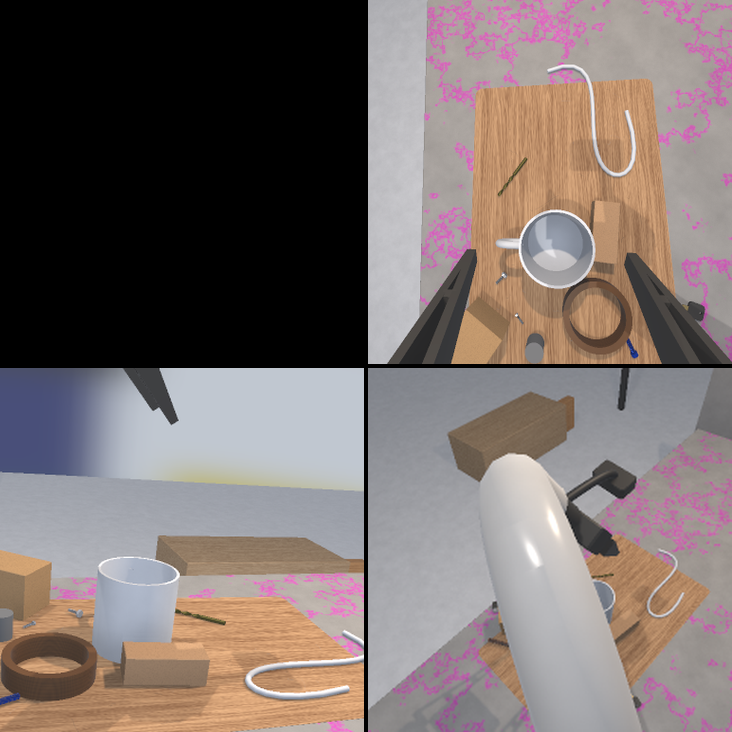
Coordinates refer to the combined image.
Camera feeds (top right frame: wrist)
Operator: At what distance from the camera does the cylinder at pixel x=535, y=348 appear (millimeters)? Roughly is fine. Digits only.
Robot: 322
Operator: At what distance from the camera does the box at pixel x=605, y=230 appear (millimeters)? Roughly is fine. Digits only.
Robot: 348
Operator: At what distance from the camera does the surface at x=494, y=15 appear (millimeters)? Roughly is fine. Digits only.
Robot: 448
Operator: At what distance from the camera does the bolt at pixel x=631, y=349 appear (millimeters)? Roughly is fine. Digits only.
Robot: 344
